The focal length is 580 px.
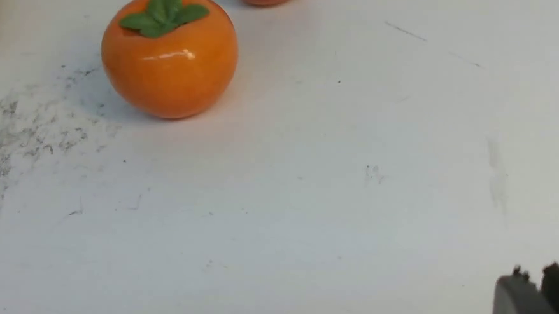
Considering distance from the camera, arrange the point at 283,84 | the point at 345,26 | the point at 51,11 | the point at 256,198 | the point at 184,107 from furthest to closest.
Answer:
the point at 51,11, the point at 345,26, the point at 283,84, the point at 184,107, the point at 256,198

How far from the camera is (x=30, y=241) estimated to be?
0.310 m

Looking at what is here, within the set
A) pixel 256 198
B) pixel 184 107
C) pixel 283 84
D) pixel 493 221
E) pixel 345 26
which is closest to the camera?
pixel 493 221

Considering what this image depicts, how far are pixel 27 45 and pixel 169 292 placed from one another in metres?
0.289

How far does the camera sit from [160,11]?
14.13 inches

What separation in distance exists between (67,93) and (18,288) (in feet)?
0.556

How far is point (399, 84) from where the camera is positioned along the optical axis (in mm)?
381

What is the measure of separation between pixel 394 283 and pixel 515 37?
0.766ft

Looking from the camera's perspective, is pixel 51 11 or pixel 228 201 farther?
pixel 51 11

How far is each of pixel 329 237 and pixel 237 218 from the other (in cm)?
5.1

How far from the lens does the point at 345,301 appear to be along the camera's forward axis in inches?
10.20

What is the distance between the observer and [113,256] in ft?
0.971

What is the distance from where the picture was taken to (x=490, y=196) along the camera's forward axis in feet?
0.976

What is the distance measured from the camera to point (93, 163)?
13.92 inches

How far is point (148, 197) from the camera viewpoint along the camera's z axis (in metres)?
0.326

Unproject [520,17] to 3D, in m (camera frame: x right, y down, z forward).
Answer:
(0.179, -0.104, 0.426)

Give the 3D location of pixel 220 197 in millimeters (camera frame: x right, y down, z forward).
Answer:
(-32, 23, 319)

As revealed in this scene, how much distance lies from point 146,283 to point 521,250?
0.591 feet

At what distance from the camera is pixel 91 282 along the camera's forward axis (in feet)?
0.933

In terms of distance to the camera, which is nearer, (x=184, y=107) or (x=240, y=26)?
(x=184, y=107)

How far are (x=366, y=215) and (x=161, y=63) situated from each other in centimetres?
14.7

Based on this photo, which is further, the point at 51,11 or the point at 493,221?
the point at 51,11

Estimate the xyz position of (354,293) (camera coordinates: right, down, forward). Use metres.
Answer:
(0.035, 0.063, 0.262)
